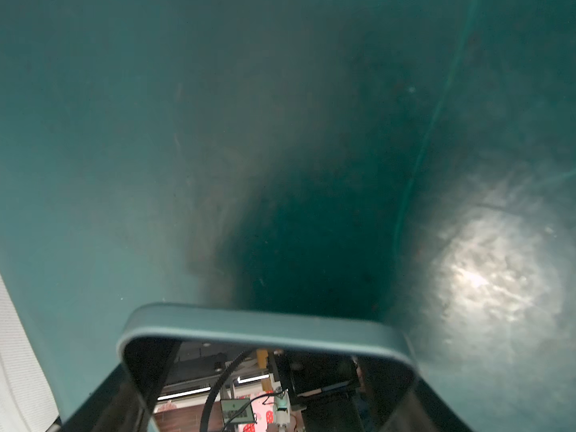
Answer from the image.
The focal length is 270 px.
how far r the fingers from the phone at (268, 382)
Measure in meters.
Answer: 0.010
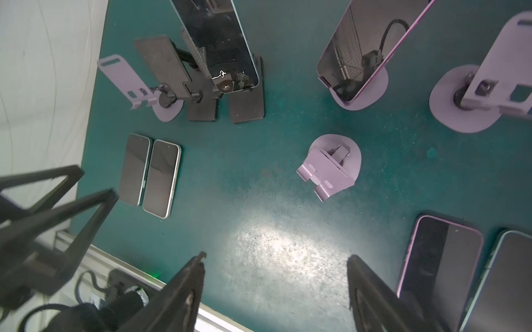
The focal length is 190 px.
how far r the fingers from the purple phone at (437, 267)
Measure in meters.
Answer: 0.278
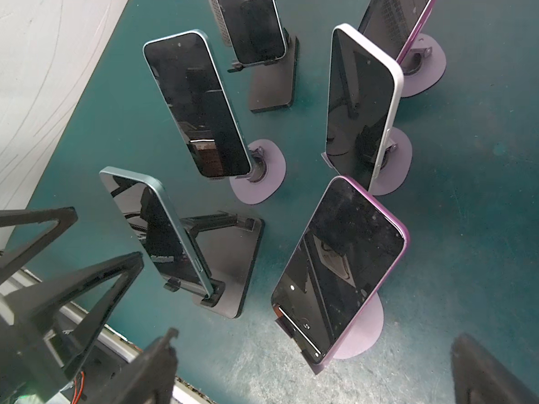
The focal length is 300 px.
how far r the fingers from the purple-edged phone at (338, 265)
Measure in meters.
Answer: 0.137
